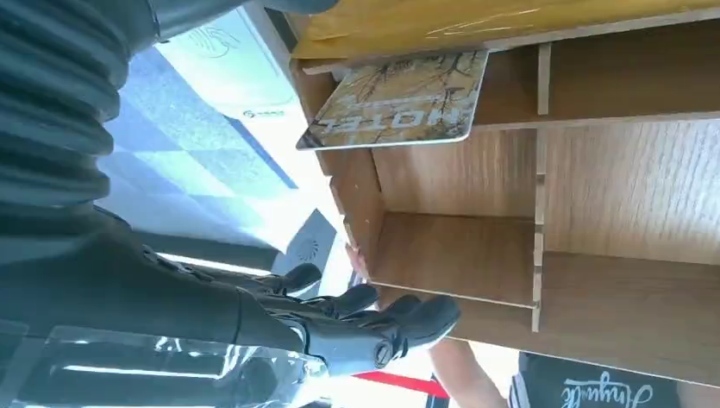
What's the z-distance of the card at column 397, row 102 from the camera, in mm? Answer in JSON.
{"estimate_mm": 119}

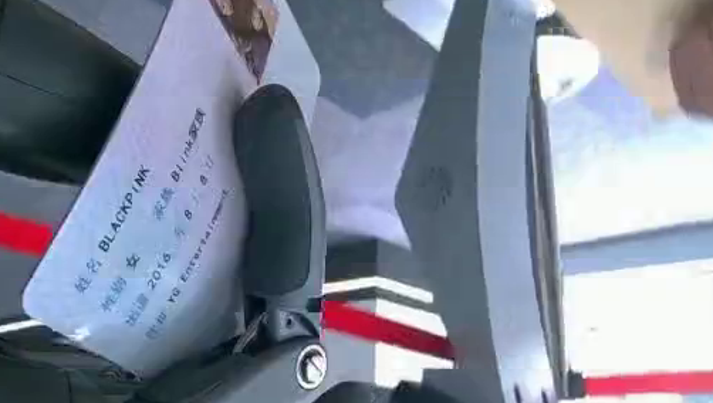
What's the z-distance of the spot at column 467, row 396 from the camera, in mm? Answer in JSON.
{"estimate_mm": 1094}

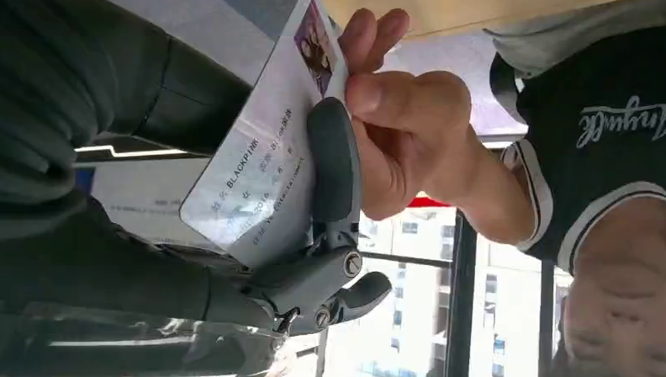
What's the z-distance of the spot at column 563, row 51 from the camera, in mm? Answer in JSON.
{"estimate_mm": 685}

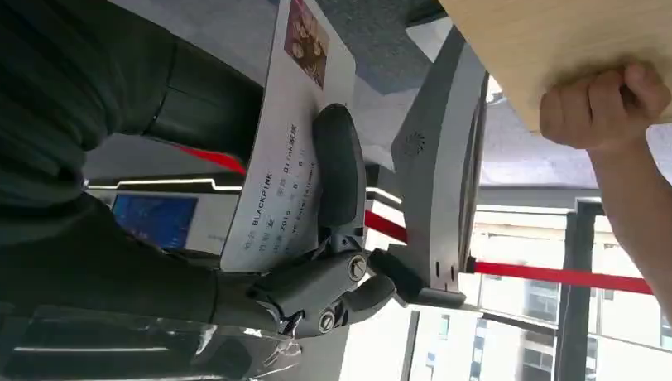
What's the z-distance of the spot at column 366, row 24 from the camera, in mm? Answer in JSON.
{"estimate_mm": 1497}

